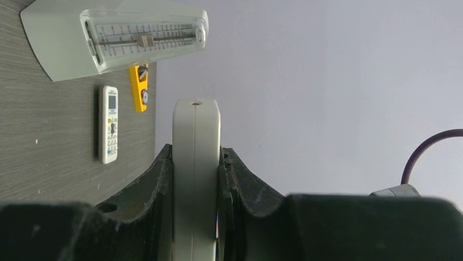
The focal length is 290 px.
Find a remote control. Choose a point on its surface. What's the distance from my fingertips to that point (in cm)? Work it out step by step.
Where the fingertips would meet: at (199, 150), depth ≈ 14.9 cm
Remote control: at (110, 94), depth ≈ 49.2 cm
Ahead = object depth − fingertip depth = 49.2 − 14.9 = 34.3 cm
Right of the fingertips ≈ -15.9 cm
Down from the fingertips ≈ -5.1 cm
Distance = √(ahead² + right² + down²) = √(34.3² + (-15.9)² + (-5.1)²) = 38.1 cm
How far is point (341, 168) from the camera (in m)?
0.842
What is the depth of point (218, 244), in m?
0.117
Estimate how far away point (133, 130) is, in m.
0.674
